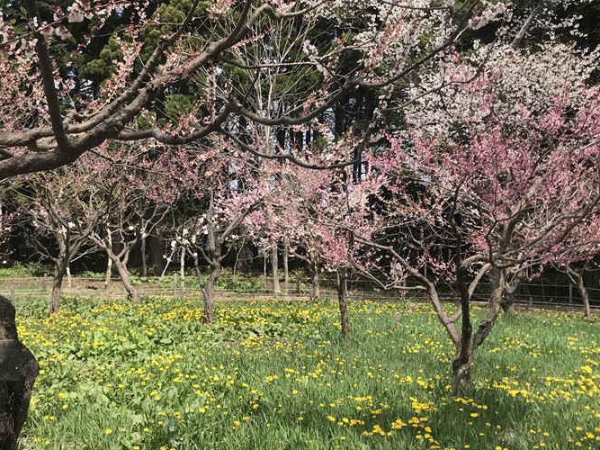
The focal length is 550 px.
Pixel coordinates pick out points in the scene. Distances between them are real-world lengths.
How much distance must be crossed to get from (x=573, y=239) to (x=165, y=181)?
1134cm

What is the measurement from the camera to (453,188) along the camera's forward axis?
23.7 ft

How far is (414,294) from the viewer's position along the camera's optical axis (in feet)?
70.5

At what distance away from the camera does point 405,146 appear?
18.2m

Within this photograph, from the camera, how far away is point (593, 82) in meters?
19.3

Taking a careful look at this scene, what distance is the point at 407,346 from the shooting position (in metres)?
8.71

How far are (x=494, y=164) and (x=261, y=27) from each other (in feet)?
34.6

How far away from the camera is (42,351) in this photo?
7.65 metres

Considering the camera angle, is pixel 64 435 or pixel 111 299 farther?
pixel 111 299

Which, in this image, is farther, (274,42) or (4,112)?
(274,42)

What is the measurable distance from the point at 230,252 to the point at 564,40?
18.9 metres

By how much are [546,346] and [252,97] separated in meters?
13.2

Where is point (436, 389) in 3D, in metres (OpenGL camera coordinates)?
(1.45, -1.75, -6.13)

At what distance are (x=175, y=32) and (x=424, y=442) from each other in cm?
370

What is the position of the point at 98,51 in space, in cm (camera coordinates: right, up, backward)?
(-951, 816, -2474)

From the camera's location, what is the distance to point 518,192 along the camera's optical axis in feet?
30.1

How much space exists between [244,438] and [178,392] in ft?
4.83

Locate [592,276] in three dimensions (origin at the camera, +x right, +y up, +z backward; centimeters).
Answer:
(1209, -209, -2384)

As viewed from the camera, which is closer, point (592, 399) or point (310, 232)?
point (592, 399)

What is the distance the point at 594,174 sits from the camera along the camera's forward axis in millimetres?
9707

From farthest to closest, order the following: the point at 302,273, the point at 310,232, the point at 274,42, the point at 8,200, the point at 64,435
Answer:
the point at 302,273 > the point at 8,200 > the point at 274,42 > the point at 310,232 > the point at 64,435

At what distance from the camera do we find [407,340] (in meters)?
9.34

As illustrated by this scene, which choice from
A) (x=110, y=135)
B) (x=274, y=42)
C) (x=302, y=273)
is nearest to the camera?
(x=110, y=135)
